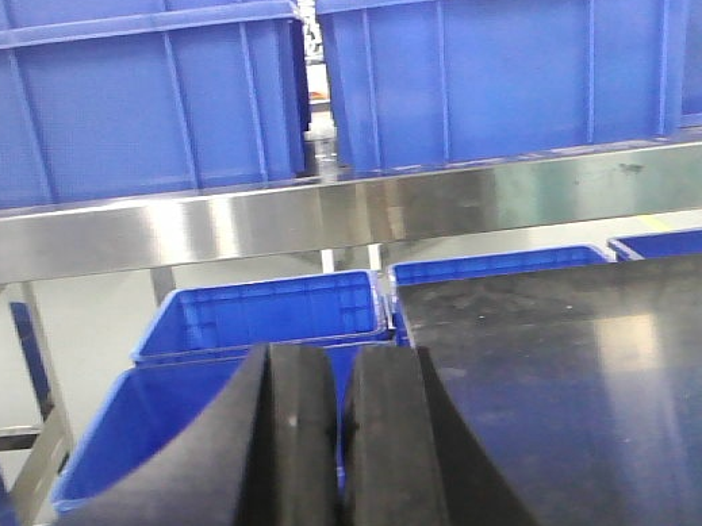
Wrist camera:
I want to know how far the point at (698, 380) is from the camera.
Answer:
around 42.7cm
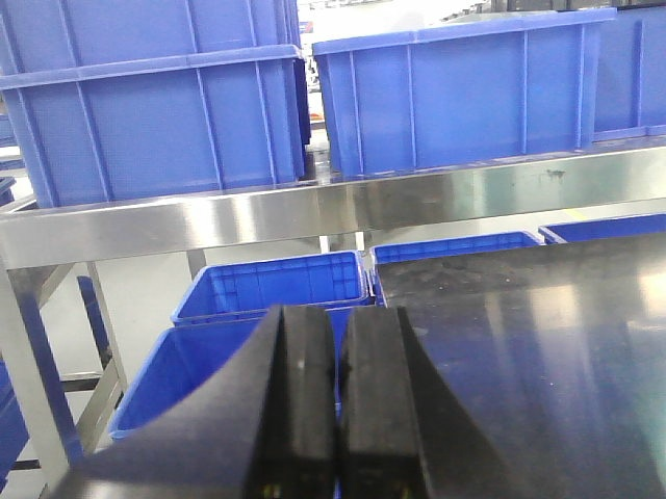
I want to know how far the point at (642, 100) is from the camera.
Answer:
around 72.4cm
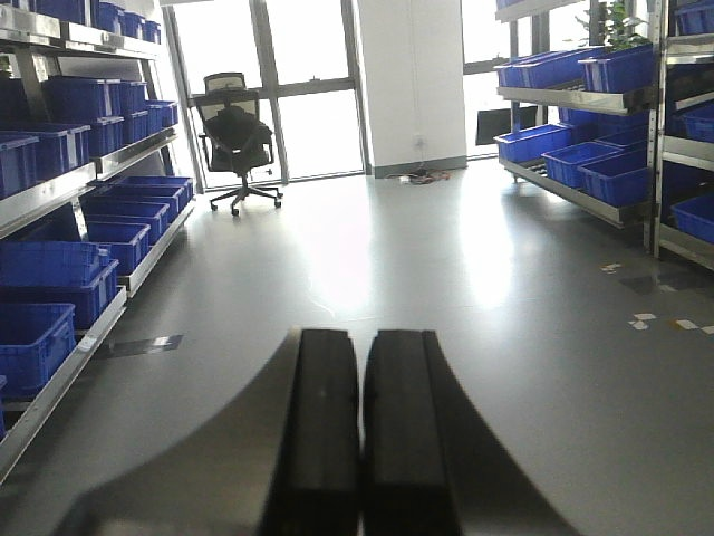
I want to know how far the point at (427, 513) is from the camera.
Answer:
around 7.1cm
